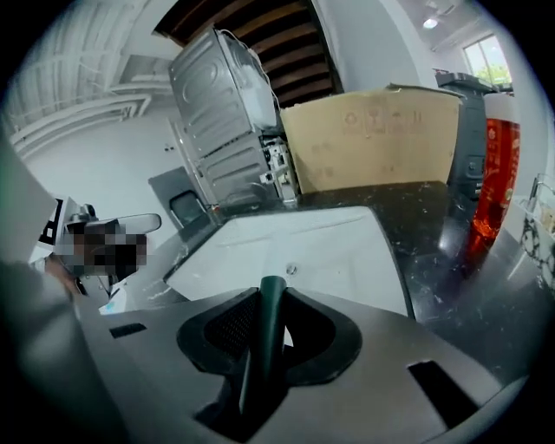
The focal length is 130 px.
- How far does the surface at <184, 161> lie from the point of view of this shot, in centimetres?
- Approx. 180.9cm
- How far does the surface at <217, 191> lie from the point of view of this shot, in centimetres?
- Approx. 87.9cm
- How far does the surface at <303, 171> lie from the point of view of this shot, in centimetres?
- Approx. 38.3cm
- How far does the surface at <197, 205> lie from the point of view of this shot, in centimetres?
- Approx. 190.6cm
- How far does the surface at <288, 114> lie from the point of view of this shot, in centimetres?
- Approx. 29.7cm
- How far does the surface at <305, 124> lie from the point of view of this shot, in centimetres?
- Approx. 29.8cm
